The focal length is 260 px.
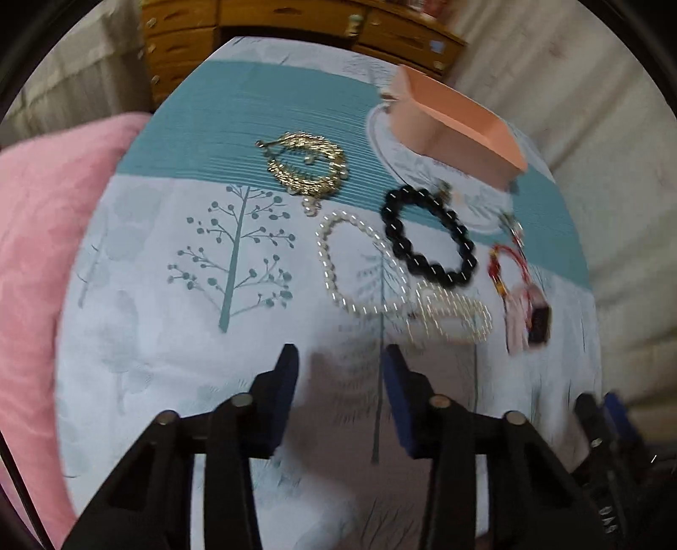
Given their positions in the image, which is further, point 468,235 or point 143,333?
point 468,235

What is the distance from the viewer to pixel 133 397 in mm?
112

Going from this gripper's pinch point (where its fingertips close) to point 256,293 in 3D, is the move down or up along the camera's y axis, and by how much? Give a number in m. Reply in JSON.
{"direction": "up", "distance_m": 0.030}

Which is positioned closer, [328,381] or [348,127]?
[328,381]

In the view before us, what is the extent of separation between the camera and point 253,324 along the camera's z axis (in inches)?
5.84

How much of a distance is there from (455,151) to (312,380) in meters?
0.254

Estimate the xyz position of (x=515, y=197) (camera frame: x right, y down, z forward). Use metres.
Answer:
(0.238, -0.120, 0.274)

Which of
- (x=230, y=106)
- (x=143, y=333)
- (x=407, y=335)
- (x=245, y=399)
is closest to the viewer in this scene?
(x=245, y=399)

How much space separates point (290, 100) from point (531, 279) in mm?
325

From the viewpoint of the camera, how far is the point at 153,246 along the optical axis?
0.472 ft

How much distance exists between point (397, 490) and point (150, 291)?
21.1 centimetres

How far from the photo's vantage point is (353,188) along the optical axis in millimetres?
199

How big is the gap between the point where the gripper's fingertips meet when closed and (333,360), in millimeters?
26

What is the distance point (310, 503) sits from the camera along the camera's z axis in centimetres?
12.0

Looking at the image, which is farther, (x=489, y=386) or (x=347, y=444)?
(x=489, y=386)

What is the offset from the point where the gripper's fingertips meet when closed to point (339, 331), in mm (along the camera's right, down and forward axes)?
(2, -7, 30)

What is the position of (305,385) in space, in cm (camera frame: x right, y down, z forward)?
(-1.9, 5.8, 14.5)

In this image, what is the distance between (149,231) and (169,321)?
6.8cm

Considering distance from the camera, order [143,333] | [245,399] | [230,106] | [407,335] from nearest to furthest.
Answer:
[245,399], [143,333], [407,335], [230,106]

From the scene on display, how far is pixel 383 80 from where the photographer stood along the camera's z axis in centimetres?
28.9

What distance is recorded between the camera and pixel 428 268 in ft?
0.597

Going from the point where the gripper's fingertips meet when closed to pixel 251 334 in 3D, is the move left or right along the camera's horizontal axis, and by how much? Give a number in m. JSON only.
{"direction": "left", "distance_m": 0.050}

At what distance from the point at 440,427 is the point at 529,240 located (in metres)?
0.293

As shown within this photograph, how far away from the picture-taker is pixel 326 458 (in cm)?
13.3

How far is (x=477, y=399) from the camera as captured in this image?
0.557ft

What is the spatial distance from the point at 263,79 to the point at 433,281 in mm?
292

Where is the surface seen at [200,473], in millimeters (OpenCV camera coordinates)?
(-82, 112, 110)
